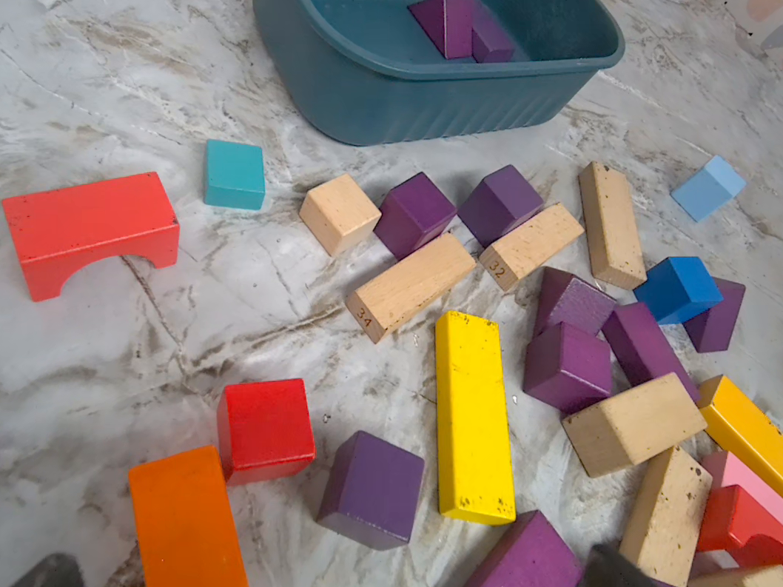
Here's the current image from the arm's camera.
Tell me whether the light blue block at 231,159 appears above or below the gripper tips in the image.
above
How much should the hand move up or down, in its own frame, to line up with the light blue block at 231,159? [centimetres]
up: 2.9 cm
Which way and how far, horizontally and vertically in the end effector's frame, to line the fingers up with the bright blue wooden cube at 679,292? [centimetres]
right: 20.2 cm and down: 4.7 cm
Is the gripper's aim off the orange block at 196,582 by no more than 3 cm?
no
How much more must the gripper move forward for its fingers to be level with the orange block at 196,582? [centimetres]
3.4 cm
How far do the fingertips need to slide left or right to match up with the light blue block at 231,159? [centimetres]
left: 5.1 cm
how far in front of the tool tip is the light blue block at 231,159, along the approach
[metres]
0.182 m
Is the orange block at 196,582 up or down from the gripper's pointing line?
down
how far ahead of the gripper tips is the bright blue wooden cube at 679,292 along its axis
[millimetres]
197 mm
